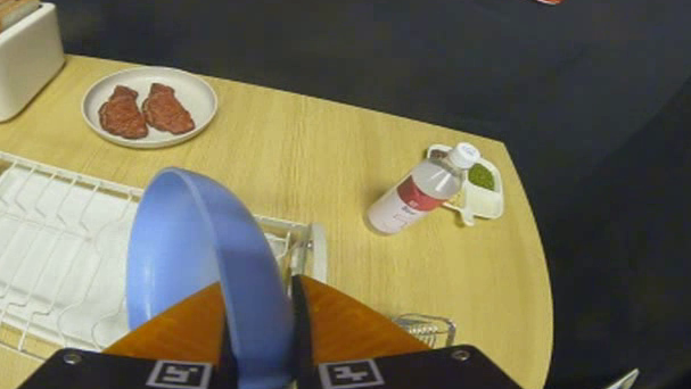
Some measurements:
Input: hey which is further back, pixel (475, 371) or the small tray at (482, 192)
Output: Farther: the small tray at (482, 192)
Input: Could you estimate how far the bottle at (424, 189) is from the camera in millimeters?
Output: I'd estimate 418mm.
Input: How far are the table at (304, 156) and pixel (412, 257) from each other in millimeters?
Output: The distance is about 229mm.
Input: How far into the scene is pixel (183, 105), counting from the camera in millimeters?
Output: Estimated at 493mm.
